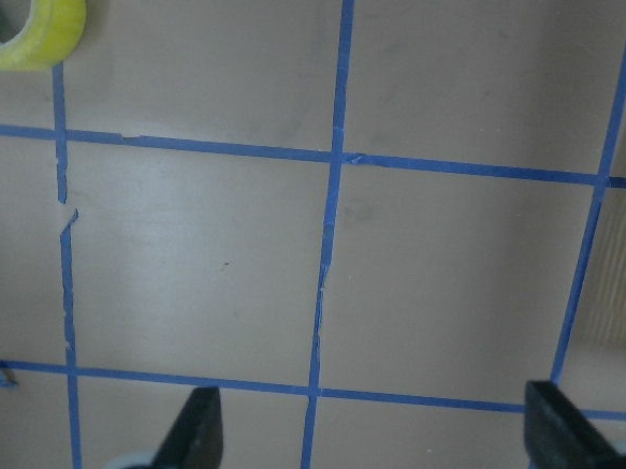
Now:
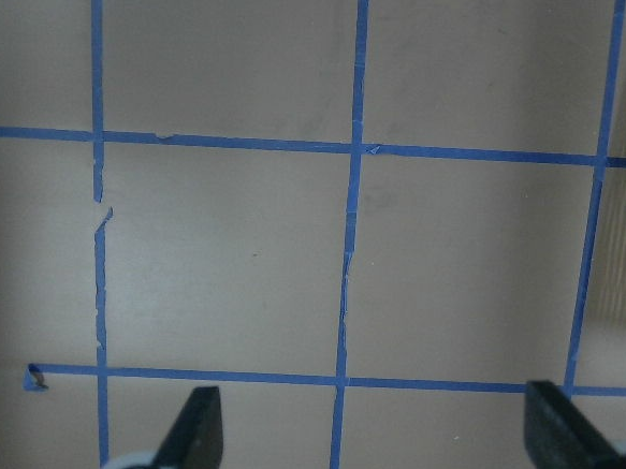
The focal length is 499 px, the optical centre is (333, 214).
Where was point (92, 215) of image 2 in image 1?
[57, 216]
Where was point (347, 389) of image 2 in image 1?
[319, 399]
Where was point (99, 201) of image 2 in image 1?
[63, 202]
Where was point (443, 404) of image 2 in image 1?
[418, 418]
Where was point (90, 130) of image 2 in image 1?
[52, 128]
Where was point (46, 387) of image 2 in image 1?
[17, 384]
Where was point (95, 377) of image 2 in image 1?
[65, 376]
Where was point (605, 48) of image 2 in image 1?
[617, 57]
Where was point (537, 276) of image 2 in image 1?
[523, 297]
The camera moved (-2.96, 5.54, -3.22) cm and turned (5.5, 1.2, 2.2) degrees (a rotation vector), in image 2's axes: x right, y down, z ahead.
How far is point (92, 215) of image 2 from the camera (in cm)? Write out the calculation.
In image 1: (57, 216)
Lens distortion: small
Without the rotation = (57, 216) rotated by (-5.5, -1.2, -2.2) degrees = (43, 275)
Shift in y = 275 - 215 = 60 px
Pixels from centre = 275 - 214 = 61 px
Depth = (focal length × move down - pixels from centre × move ahead) / shift = (499 × 5.54 - 61 × (-3.22)) / 60 = (2764.46 - (-196.42)) / 60 = 2960.88 / 60 = 49.3 cm
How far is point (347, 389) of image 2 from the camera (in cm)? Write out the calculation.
In image 1: (319, 399)
Lens distortion: small
Without the rotation = (319, 399) rotated by (-5.5, -1.2, -2.2) degrees = (316, 456)
Shift in y = 456 - 389 = 67 px
Pixels from centre = 456 - 214 = 242 px
Depth = (focal length × move down - pixels from centre × move ahead) / shift = (499 × 5.54 - 242 × (-3.22)) / 67 = (2764.46 - (-779.24)) / 67 = 3543.7 / 67 = 52.9 cm
